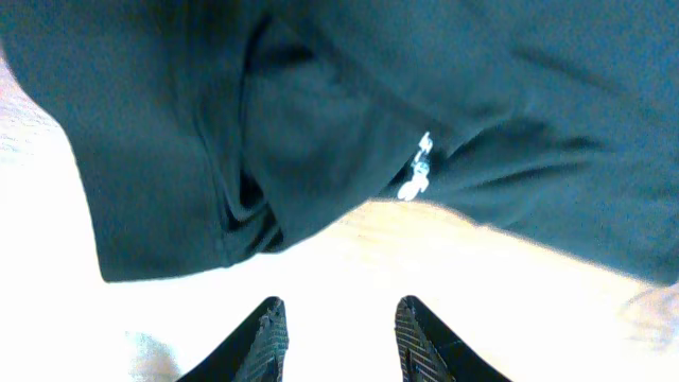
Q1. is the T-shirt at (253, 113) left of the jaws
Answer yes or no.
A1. yes

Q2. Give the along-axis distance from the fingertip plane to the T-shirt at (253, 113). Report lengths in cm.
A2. Roughly 11.1 centimetres ahead of the tips.

